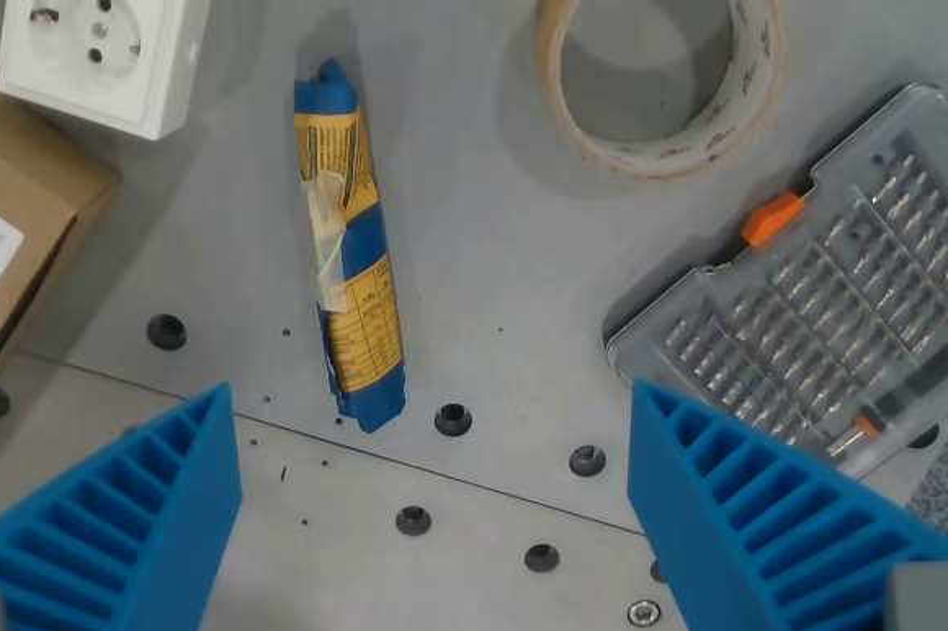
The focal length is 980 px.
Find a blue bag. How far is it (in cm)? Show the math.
Location: (345, 247)
Endpoints: (323, 65), (375, 431)
Apparent size = √((375 - 323)² + (431 - 65)²) = 370 px
Actual size ≈ 15.5 cm
Distance = focal length × actual size / apparent size = 980 × 15.5 / 370 = 41.1 cm
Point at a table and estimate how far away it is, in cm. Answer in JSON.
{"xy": [476, 278], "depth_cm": 44.6}
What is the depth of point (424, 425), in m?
0.478
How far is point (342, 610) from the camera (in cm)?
52.6
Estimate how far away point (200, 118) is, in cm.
41.5
